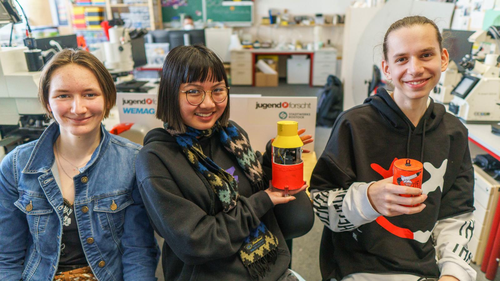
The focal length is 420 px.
What distance is the round eyeglasses from the camera at? No need to be exact. -> 1.2 m
From this vantage point, how far off is the patterned knit scarf at pixel (228, 187)? No need to be exact. -> 1.2 m
What's the distance to the red cylindrical satellite model at pixel (287, 157) from the camera position? No need to be exact. -> 1.3 m
I want to know how far the surface at (177, 54) is from the camera. No need to be exact. -> 1.2 m
